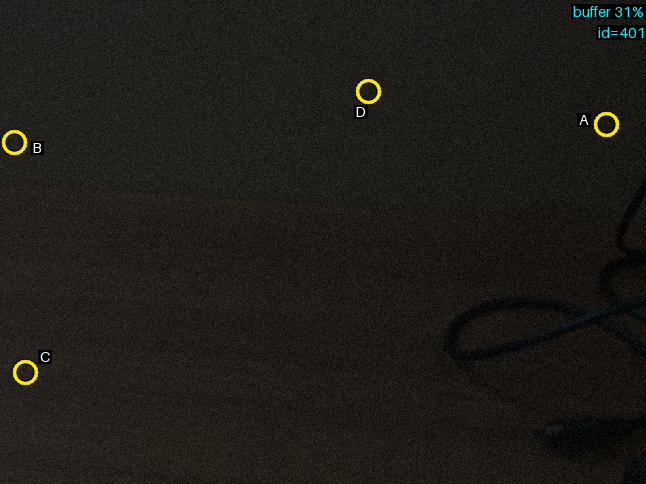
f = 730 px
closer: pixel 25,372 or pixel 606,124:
Pixel 25,372.
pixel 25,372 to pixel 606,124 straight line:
46.7 centimetres.
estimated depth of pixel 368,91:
59.3 centimetres.
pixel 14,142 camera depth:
63.7 centimetres.
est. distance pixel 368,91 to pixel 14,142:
31.7 centimetres.
